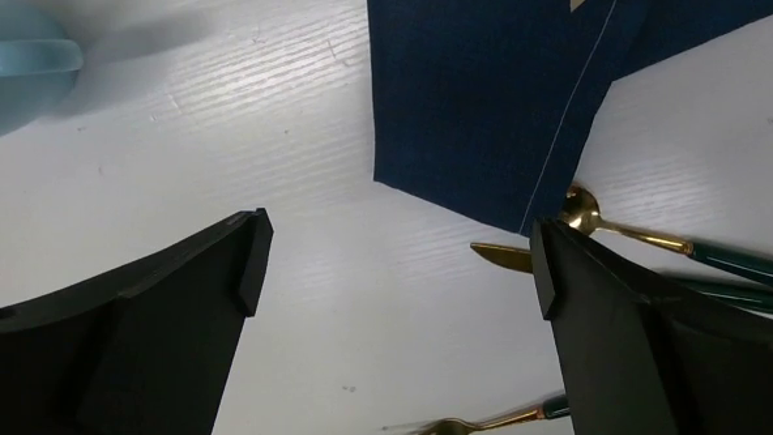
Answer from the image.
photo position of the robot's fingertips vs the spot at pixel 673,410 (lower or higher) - higher
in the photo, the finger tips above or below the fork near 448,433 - above
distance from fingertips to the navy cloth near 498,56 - 157 millimeters
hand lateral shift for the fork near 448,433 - right by 27 millimeters
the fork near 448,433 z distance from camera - 352 millimeters
